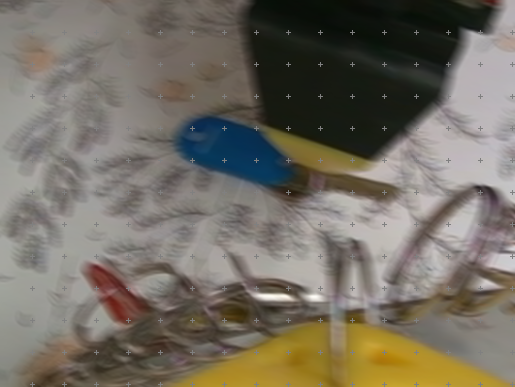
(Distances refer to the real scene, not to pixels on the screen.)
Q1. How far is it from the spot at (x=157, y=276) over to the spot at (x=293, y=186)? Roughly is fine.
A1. 6 centimeters

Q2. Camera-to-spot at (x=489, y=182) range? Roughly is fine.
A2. 25 centimeters

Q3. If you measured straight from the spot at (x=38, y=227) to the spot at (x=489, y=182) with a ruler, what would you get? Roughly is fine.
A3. 17 centimeters

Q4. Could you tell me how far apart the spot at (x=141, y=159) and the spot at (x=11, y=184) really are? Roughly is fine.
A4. 5 centimeters

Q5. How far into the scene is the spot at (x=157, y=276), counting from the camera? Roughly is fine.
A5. 24 centimeters

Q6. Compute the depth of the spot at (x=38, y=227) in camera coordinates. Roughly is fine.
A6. 25 centimeters

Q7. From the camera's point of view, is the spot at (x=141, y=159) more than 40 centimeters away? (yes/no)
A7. no

